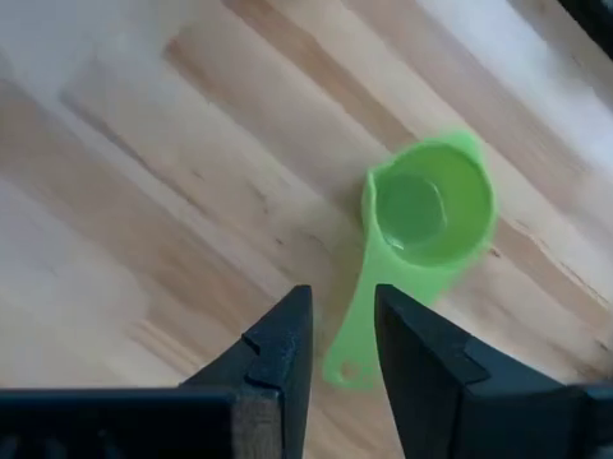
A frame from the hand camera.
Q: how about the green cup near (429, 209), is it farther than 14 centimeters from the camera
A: yes
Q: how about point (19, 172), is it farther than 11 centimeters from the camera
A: yes
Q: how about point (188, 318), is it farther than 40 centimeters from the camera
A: no
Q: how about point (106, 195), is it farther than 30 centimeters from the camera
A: no
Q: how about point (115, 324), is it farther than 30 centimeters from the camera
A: no
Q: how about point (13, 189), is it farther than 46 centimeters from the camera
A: no
